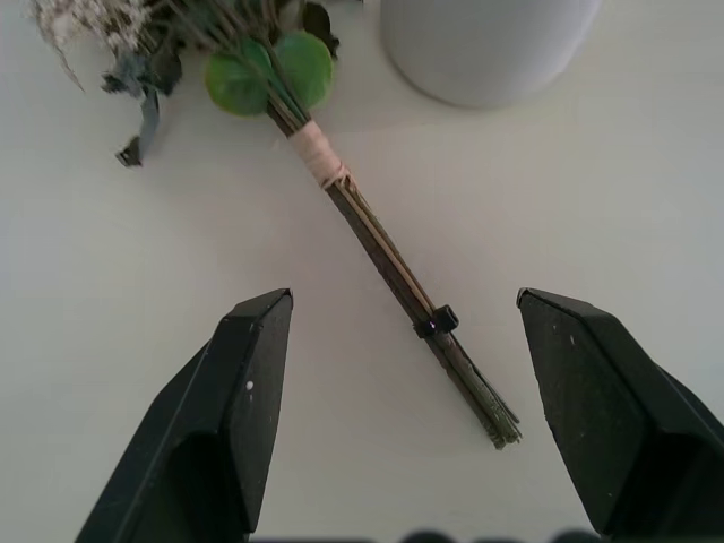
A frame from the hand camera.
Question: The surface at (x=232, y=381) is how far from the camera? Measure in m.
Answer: 0.065 m

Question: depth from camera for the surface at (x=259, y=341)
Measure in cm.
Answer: 7.3 cm

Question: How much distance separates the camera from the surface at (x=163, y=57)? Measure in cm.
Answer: 16.9 cm

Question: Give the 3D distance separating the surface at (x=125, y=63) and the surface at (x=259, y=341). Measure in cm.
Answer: 15.1 cm

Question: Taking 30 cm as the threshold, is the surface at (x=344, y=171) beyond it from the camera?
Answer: Nope

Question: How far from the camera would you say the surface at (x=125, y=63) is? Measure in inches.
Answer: 6.6 in

